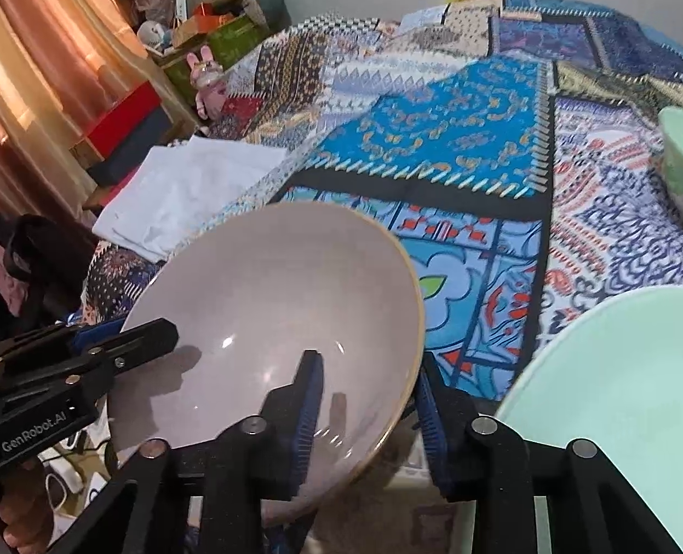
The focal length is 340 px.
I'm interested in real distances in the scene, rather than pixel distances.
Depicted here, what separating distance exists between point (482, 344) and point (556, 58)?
427 mm

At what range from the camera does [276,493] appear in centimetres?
6.3

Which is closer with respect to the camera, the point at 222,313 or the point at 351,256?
the point at 351,256

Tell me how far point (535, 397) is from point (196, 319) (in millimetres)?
164

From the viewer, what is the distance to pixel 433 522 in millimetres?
105

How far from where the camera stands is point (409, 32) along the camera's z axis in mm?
567

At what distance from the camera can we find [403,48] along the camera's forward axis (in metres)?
0.527

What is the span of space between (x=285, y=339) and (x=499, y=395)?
0.104 meters

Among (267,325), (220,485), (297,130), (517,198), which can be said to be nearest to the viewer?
(220,485)

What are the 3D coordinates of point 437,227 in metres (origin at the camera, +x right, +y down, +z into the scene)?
(0.059, -0.031, 0.202)

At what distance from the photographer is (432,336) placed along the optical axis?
0.162 meters

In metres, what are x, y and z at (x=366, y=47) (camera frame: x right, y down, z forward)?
(0.049, -0.530, 0.648)

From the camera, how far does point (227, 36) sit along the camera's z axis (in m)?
1.094

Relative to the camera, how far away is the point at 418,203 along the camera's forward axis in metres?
0.219

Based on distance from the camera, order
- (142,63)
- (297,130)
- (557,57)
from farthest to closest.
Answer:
(142,63)
(297,130)
(557,57)

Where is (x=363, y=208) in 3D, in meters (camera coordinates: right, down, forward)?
(0.015, -0.047, 0.229)

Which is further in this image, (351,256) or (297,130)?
(297,130)

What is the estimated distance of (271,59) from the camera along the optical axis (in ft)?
2.392

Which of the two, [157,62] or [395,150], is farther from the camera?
[157,62]

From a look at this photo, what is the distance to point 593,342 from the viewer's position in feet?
0.334

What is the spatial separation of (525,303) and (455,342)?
41mm

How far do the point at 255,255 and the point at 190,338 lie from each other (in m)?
0.057

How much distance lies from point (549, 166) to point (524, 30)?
0.484 metres
